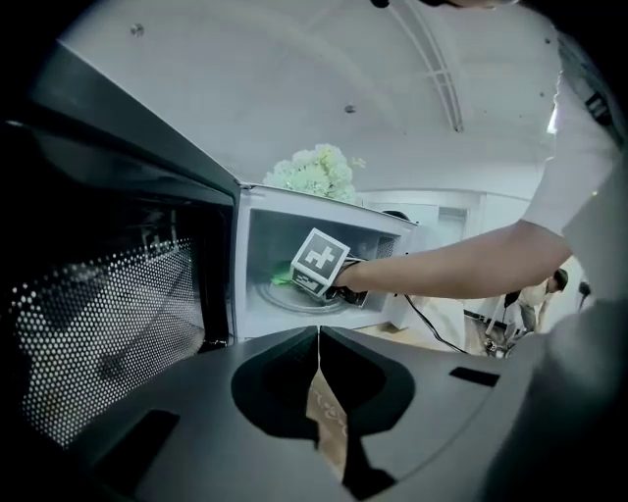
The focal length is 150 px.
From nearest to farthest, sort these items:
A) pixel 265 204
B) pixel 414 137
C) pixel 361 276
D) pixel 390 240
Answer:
pixel 265 204 < pixel 361 276 < pixel 390 240 < pixel 414 137

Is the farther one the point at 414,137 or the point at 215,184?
the point at 414,137

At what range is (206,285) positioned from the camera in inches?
5.15

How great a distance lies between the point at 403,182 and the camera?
9.170 ft

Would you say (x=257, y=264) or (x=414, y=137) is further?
(x=414, y=137)

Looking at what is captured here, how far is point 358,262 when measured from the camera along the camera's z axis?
0.242 meters

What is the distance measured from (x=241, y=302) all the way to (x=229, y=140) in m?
4.851

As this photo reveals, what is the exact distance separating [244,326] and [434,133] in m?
4.094

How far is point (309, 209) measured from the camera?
20.8cm

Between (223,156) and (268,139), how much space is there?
70.74 inches

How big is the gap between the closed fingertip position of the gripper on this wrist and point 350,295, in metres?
0.173

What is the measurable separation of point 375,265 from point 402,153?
12.247 ft

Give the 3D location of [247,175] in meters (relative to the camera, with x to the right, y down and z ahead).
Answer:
(-2.669, -3.000, 5.088)

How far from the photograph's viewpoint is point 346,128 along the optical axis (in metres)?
2.854

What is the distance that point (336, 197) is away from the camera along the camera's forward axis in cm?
25.4

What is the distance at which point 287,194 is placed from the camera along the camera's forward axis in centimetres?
19.3

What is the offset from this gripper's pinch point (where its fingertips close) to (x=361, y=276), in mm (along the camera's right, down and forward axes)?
(64, -13, 119)

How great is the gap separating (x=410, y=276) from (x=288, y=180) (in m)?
0.245

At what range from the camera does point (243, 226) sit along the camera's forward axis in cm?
18.4

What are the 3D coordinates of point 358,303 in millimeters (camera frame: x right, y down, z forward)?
(83, 102, 277)

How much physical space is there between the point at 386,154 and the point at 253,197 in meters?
3.865

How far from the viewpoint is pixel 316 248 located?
8.23 inches

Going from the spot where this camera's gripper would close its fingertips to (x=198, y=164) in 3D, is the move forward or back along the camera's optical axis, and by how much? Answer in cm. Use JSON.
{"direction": "back", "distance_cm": 3.7}

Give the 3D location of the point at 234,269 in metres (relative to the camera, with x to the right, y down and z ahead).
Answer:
(-0.108, 0.023, 0.178)

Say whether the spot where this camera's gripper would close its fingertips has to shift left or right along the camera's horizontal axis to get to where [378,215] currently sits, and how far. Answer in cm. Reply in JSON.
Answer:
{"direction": "right", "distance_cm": 10.2}

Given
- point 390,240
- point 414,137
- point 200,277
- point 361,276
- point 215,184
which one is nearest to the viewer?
point 215,184

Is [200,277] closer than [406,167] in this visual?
Yes
